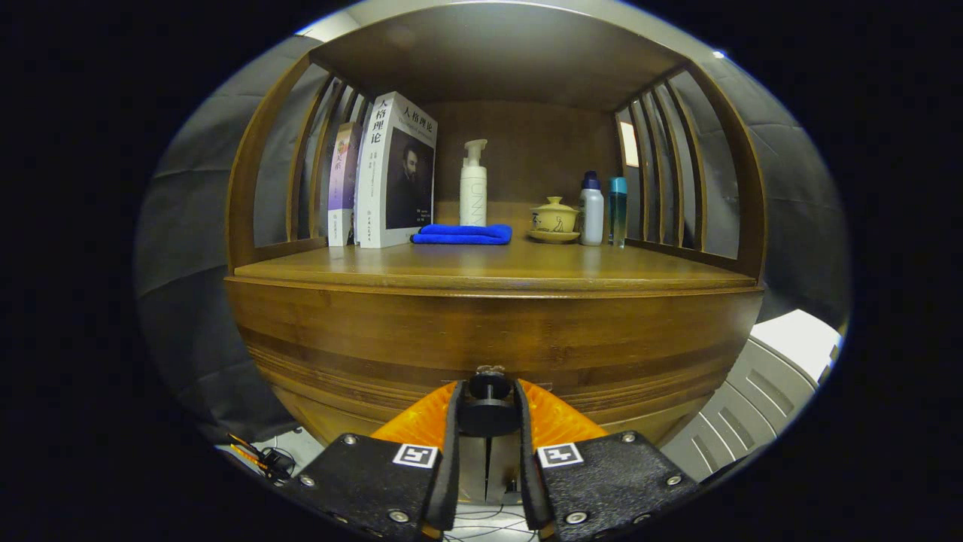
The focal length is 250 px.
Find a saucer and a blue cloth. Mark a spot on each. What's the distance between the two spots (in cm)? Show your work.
Saucer: at (546, 235), depth ~ 35.5 cm
Blue cloth: at (439, 234), depth ~ 33.4 cm
Gap across the image ~ 15.4 cm
Depth gap = 35.5 - 33.4 = 2.1 cm
Distance = sqrt(gap across the image**2 + depth gap**2) = sqrt(15.4**2 + 2.1**2) = 15.5 cm
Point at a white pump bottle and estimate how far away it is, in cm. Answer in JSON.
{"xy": [472, 198], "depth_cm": 36.0}
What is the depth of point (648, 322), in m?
0.137
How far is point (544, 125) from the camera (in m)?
0.405
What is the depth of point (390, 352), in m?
0.148
